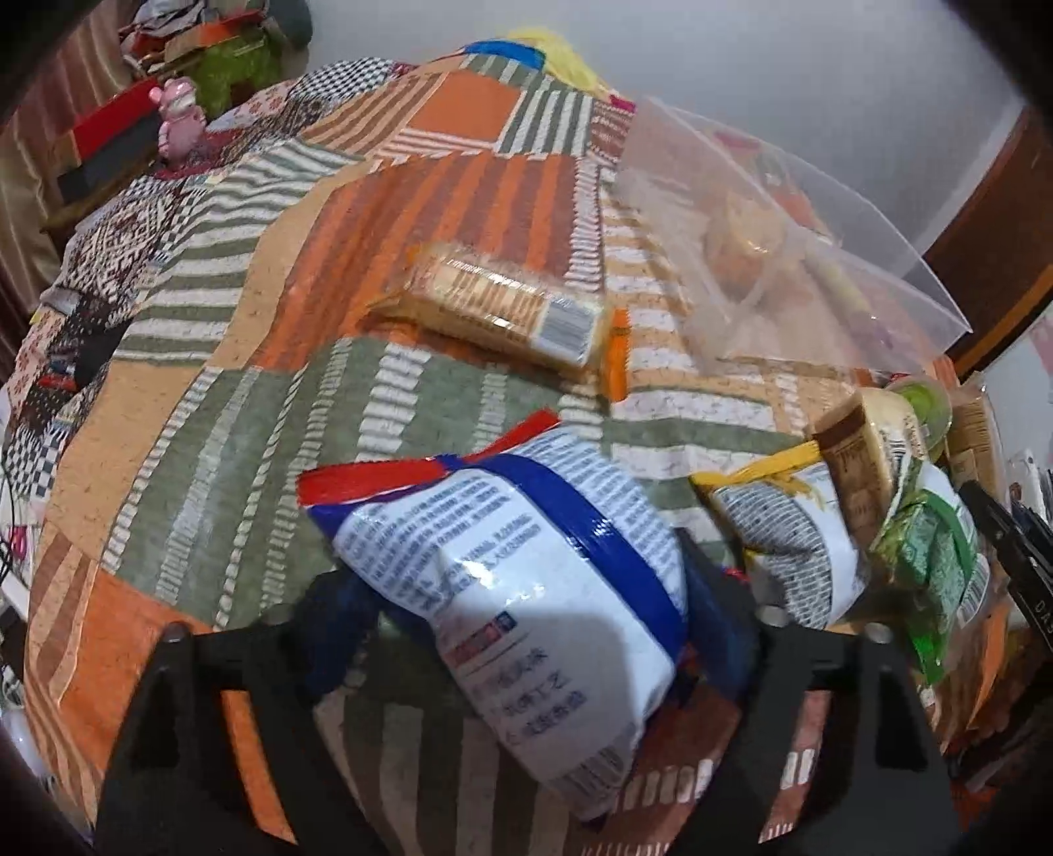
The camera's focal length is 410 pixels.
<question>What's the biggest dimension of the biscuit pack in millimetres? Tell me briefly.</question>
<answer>Looks like 83 millimetres.</answer>
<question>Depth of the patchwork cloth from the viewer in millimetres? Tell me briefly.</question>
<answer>158 millimetres.</answer>
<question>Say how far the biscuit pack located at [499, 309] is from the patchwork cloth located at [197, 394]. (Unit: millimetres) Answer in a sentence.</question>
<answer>I get 164 millimetres.</answer>
